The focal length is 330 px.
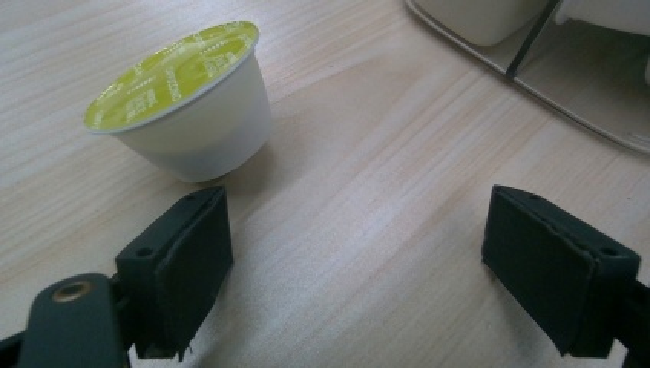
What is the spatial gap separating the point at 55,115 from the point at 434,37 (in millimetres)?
164

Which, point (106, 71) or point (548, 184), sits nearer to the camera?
point (548, 184)

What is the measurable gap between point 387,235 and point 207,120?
6.3 cm

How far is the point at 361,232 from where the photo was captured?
0.11m

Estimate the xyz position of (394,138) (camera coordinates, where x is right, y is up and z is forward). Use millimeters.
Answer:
(27, 17, 125)

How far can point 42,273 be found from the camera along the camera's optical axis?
9.9 cm

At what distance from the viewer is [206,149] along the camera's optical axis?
93 mm

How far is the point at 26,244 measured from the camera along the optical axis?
0.340 ft

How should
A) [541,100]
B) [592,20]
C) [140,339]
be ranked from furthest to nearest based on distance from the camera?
[541,100] > [592,20] > [140,339]

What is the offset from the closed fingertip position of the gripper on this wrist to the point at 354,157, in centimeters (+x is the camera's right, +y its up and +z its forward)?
(0.1, 1.6, 0.8)

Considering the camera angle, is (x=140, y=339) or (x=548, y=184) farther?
(x=548, y=184)

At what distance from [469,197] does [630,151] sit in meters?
0.07

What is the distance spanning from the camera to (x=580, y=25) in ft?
0.51

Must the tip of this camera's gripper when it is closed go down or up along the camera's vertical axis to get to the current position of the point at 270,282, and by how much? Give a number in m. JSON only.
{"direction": "down", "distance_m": 0.023}

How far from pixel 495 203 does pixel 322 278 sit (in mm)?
52

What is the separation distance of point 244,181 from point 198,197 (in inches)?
1.22

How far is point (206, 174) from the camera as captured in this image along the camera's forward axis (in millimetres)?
101

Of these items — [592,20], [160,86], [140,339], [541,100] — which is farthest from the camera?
[541,100]

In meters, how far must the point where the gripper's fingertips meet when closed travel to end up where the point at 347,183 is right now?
0.008

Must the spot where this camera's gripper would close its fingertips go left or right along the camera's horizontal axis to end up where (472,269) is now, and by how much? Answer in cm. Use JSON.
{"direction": "right", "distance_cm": 3.5}

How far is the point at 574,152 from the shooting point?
0.12m

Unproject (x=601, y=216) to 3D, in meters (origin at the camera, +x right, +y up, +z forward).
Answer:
(0.093, -0.011, 0.110)

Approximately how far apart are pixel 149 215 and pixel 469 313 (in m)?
0.10

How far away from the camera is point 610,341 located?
0.06 meters

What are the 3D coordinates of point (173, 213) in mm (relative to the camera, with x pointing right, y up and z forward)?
(-34, -7, 76)

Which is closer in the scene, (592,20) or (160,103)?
(160,103)

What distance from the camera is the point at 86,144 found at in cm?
12.2
